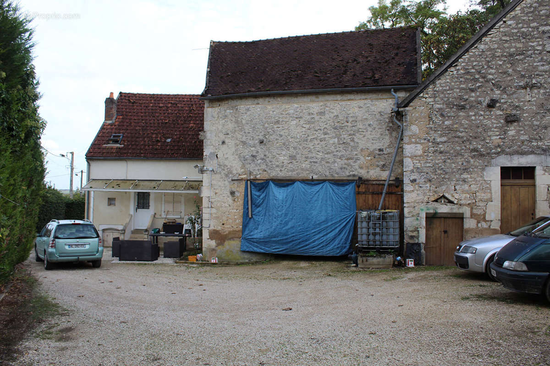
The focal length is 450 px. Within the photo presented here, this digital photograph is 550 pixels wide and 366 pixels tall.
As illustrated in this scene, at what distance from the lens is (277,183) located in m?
16.0

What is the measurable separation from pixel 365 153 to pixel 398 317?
8659 mm

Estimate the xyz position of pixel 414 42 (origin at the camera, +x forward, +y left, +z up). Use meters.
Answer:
(16.38, -5.04, 5.11)

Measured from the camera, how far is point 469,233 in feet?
43.8

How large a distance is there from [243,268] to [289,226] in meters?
2.24

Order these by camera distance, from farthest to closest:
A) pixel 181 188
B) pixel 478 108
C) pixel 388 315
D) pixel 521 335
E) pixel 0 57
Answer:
pixel 181 188, pixel 478 108, pixel 0 57, pixel 388 315, pixel 521 335

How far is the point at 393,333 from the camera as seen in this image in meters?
6.46

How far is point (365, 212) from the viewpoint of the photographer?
1396 cm

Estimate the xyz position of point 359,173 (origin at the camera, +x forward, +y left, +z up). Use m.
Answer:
(15.31, -2.86, 0.33)

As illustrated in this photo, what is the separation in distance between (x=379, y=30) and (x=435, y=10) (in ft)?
32.1

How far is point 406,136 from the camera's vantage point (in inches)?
549

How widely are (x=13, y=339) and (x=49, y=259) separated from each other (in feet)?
28.0

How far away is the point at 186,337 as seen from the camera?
649cm

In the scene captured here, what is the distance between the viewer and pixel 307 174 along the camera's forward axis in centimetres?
1582

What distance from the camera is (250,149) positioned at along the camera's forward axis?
1642cm

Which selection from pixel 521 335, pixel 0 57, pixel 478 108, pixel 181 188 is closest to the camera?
pixel 521 335

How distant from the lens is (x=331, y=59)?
55.4ft

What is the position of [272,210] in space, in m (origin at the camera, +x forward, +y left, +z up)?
(15.99, 0.07, -0.96)

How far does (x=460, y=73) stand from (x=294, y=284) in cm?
802

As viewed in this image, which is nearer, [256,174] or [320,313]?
[320,313]

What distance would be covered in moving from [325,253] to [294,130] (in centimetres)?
443

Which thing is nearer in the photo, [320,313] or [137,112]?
[320,313]
